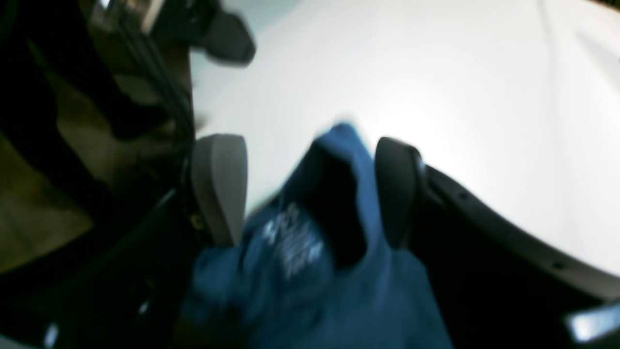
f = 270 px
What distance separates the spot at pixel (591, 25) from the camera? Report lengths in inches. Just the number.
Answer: 18.1
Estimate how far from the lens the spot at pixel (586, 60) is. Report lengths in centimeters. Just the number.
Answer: 41.3
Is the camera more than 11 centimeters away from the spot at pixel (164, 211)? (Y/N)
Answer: N
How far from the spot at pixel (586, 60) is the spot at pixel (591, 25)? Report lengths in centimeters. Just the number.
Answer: 11.3
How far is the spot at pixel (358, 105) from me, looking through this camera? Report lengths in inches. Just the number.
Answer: 12.4
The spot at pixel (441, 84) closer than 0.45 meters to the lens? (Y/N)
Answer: Y
